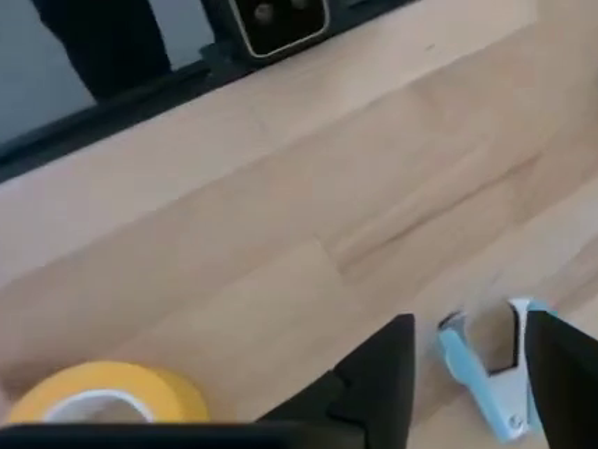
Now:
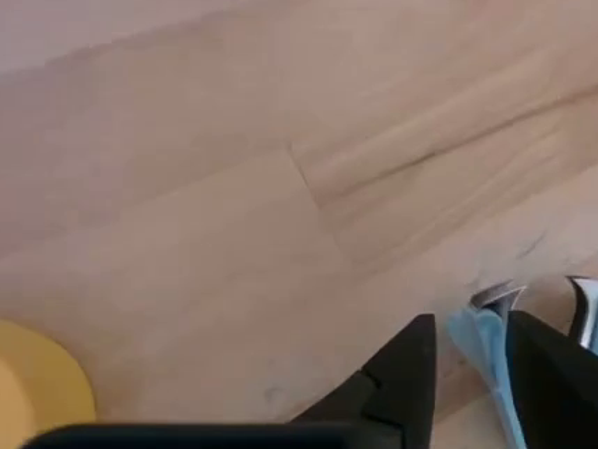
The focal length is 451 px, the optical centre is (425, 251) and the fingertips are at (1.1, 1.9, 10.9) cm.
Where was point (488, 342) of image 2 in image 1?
[457, 354]
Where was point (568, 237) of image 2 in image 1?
[520, 270]
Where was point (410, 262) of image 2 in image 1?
[406, 303]
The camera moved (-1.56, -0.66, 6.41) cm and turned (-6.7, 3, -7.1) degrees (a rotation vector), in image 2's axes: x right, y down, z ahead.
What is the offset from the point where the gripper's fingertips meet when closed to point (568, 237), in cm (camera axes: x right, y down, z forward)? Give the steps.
Match in image 1: (520, 270)
Lens distortion: small
Corrected for the turn = (520, 270) rotated by (6.7, -3, 7.1) degrees = (496, 227)
Parallax in x = 496 − 568 = -72 px
Pixels from centre = 496 − 425 = 71 px
Depth = (focal length × move right − pixels from centre × move ahead) ÷ parallax = (451 × (-1.56) − 71 × 6.41) ÷ (-72) = (-703.56 − 455.11) ÷ (-72) = -1158.67 ÷ (-72) = 16.1 cm
Right of the camera = (x − centre x) × depth ÷ focal length = (568 − 425) × 16.1 ÷ 451 = 5.1 cm
Down from the camera = (y − centre y) × depth ÷ focal length = (237 − 251) × 16.1 ÷ 451 = -0.5 cm
From the fingertips = (right, down, depth) − fingertips = (5.1, -0.5, 16.1) − (1.1, 1.9, 10.9) = (4.0, -2.4, 5.2) cm
Would the fingertips close on that exact spot? no
